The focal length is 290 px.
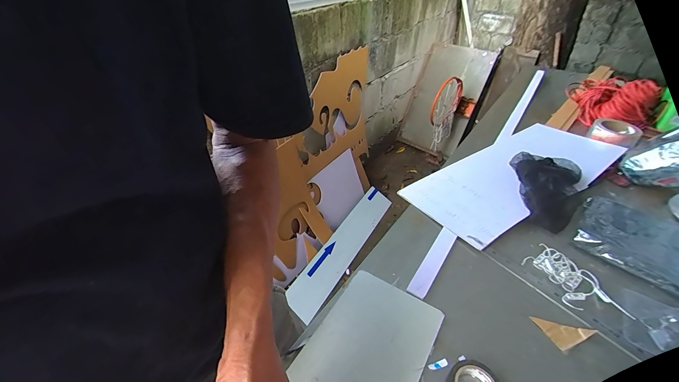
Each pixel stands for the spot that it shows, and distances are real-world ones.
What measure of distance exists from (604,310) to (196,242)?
1.839ft

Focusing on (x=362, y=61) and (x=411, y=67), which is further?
(x=411, y=67)

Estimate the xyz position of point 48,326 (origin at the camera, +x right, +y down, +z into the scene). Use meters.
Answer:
(-0.175, 0.081, 0.177)

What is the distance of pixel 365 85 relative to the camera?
1617 millimetres

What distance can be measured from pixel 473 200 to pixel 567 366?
311 mm

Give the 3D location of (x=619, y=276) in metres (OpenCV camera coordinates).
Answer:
(0.461, 0.140, 0.485)

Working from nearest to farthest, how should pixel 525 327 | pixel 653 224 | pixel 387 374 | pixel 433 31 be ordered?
pixel 387 374
pixel 525 327
pixel 653 224
pixel 433 31

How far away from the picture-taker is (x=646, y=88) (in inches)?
33.73

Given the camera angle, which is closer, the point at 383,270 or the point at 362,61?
the point at 383,270

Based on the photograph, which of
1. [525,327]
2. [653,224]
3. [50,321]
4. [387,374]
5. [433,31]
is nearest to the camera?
[50,321]

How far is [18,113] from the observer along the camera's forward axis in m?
0.132

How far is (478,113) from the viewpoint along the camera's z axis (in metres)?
1.956

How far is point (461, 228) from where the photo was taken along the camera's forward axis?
54.0cm

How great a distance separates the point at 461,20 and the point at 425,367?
2486 millimetres

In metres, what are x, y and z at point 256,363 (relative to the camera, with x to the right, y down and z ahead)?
(-0.063, 0.132, 0.226)

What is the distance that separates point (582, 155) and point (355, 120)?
3.310 ft

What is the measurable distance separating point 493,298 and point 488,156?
40.6 centimetres

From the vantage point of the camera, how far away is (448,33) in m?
2.193

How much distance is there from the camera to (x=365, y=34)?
1.420 m

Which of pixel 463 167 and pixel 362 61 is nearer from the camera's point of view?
pixel 463 167

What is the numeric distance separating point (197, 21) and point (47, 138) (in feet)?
0.353

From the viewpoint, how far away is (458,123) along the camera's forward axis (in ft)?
6.796

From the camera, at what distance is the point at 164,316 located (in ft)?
0.744
